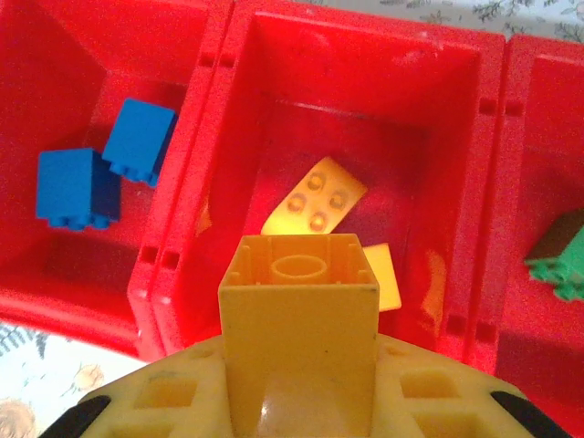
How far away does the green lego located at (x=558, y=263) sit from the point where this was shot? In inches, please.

6.9 inches.

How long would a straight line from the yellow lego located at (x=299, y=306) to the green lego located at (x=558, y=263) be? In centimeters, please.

17.0 centimeters.

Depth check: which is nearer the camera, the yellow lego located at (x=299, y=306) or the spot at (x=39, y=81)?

The yellow lego located at (x=299, y=306).

